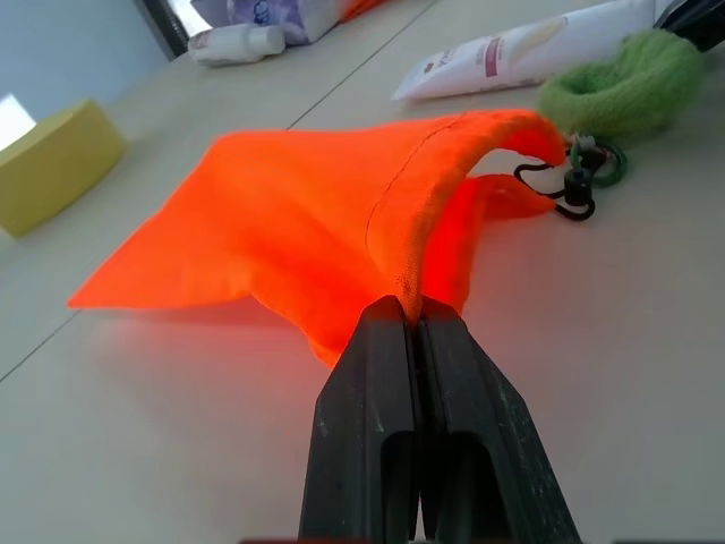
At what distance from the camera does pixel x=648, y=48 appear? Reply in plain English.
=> From where the picture was taken, pixel x=648, y=48 is about 0.18 metres away.
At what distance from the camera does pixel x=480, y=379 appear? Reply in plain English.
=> From where the picture was taken, pixel x=480, y=379 is about 0.07 metres away.
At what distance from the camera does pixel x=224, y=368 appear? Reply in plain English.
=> From where the picture was taken, pixel x=224, y=368 is about 0.17 metres away.
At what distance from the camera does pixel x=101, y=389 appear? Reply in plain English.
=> From where the picture was taken, pixel x=101, y=389 is about 0.19 metres away.
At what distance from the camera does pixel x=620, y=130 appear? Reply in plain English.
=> From where the picture was taken, pixel x=620, y=130 is about 0.18 metres away.
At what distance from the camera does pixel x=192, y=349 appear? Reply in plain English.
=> From where the picture was taken, pixel x=192, y=349 is about 0.19 metres away.
